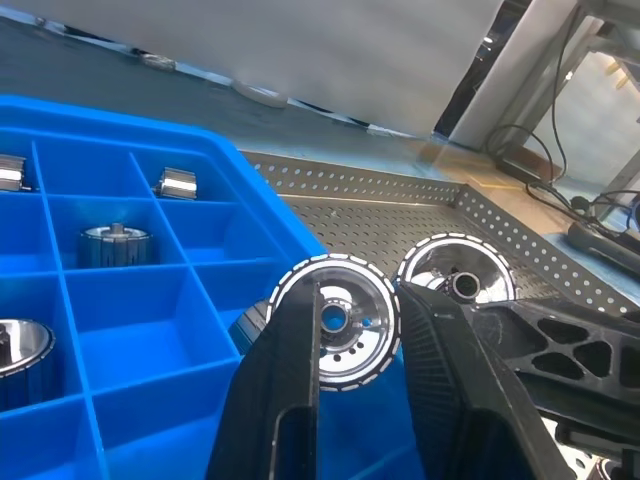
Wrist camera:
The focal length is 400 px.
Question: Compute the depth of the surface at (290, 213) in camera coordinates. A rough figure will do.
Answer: About 23cm.

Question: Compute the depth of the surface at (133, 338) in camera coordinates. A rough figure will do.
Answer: About 17cm.

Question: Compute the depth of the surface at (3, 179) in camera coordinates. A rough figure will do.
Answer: About 18cm.

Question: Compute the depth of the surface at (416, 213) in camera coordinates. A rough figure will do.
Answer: About 49cm.

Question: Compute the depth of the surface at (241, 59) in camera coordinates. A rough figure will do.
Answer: About 58cm.

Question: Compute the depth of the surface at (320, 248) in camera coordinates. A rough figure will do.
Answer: About 21cm.

